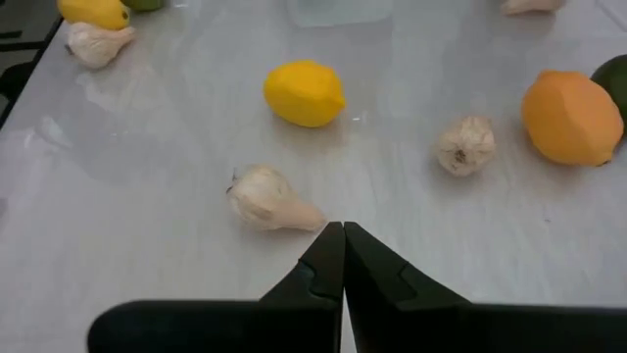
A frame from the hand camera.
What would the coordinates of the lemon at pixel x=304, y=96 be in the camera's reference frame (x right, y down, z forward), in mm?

-9, -61, 239

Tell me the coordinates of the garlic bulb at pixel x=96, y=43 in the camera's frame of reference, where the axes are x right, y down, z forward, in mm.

-210, -129, 303

